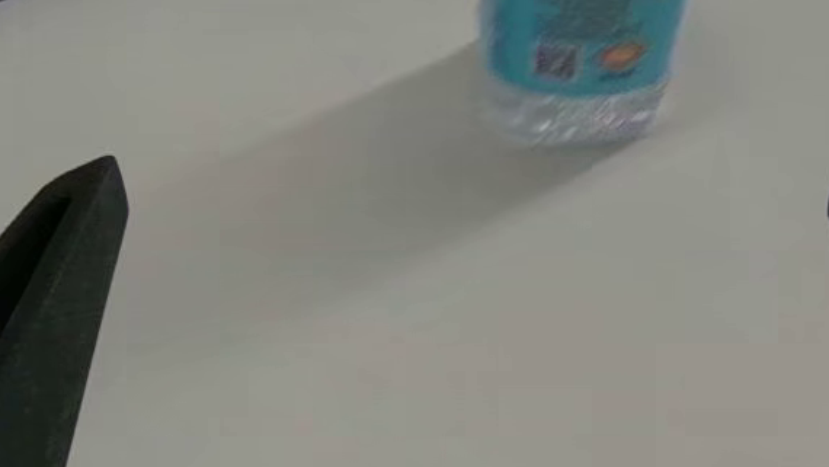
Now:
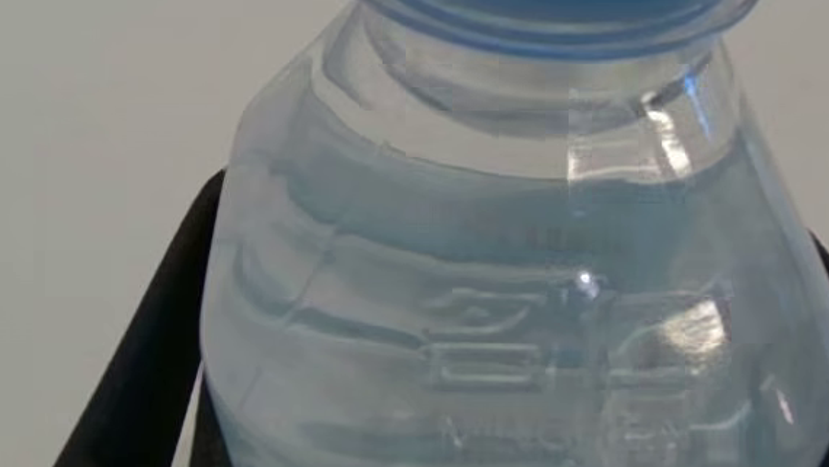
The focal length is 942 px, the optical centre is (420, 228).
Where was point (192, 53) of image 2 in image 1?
hidden
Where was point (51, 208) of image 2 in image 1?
out of view
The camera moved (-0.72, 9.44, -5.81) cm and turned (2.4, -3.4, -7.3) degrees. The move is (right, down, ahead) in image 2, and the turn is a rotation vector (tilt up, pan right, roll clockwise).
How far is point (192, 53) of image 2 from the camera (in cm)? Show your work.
In image 1: hidden, so can't triangulate
Depth by eye ≈ 31.9 cm
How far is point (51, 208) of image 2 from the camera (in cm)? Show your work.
In image 1: out of view, so can't triangulate
Depth by eye ≈ 27.6 cm
